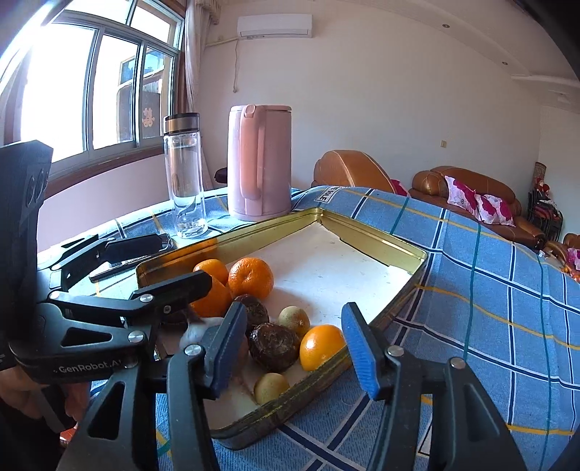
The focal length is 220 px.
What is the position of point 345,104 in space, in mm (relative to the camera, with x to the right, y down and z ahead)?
(568, -1554, 1973)

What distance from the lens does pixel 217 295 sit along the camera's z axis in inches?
7.07

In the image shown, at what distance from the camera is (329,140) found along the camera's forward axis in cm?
218.9

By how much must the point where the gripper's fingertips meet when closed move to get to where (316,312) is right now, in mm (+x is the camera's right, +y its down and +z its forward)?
(23, 27, 87)

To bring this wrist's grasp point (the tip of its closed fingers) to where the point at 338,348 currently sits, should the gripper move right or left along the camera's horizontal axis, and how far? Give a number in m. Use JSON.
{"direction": "right", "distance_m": 0.031}

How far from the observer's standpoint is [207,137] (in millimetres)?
2171

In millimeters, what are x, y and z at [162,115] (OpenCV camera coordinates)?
(-1261, -1294, 1591)

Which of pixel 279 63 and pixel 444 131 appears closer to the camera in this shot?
pixel 279 63

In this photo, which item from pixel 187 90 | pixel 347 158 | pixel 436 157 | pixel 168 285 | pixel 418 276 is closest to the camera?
pixel 168 285

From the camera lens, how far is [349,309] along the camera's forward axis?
0.111m

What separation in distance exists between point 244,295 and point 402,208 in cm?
32.5

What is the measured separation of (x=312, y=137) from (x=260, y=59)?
110.8cm

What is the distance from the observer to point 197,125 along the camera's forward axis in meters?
0.300

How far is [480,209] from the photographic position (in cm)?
169.1

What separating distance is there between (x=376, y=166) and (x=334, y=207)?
1038mm

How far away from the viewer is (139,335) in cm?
7.1

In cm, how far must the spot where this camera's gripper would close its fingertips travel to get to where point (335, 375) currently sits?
6.4

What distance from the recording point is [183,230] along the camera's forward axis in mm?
360

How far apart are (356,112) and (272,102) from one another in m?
0.910

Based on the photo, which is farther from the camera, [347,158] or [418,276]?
[347,158]

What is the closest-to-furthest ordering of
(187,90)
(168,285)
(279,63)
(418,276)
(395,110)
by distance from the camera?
(168,285)
(418,276)
(187,90)
(279,63)
(395,110)

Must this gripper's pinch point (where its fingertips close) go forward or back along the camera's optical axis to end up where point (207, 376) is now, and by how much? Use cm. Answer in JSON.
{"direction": "back", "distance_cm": 6.2}

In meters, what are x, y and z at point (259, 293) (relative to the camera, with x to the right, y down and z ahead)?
(-0.032, 0.043, 0.210)

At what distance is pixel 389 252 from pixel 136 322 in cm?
28.7

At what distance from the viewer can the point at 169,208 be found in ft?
1.364

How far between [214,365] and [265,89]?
2552 millimetres

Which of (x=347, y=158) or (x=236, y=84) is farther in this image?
(x=236, y=84)
